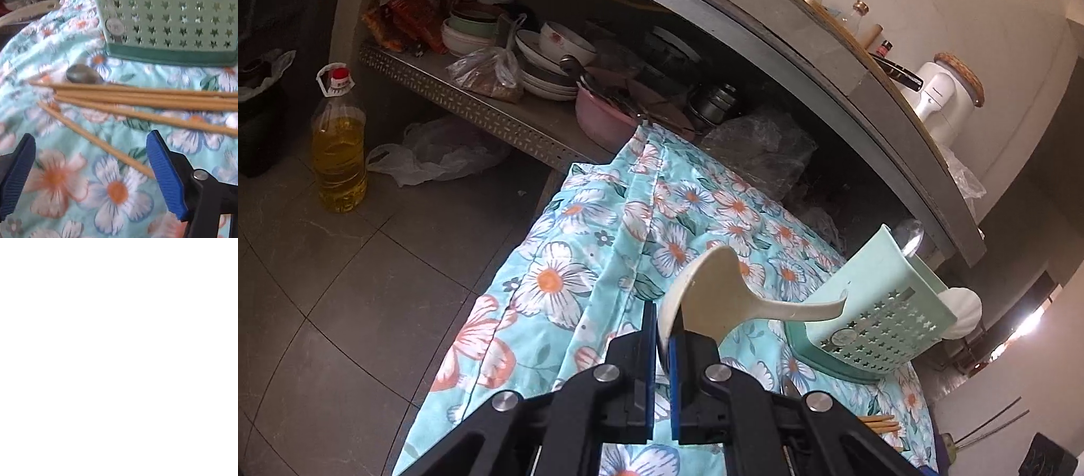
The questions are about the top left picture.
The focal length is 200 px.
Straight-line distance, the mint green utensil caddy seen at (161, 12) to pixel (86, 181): 7.3 inches.
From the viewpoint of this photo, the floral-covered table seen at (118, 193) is 6.4 inches away.
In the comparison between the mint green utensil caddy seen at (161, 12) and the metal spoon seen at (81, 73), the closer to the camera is the mint green utensil caddy.
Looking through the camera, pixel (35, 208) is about 6.1 inches away.
